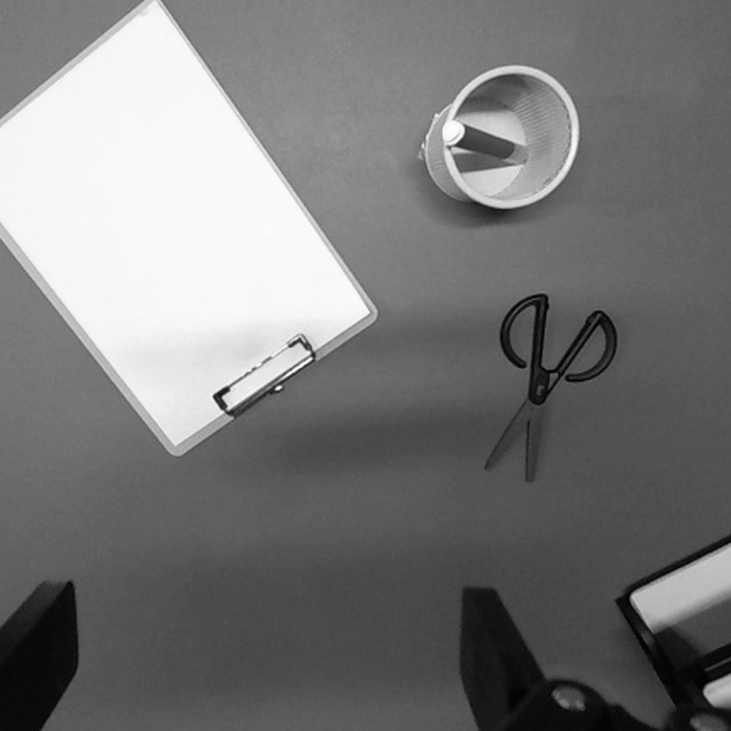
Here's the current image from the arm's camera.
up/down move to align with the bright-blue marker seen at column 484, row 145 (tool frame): Up 17.6 centimetres.
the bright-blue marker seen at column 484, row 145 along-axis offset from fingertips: 30.7 centimetres.
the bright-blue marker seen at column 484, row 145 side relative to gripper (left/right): Right.
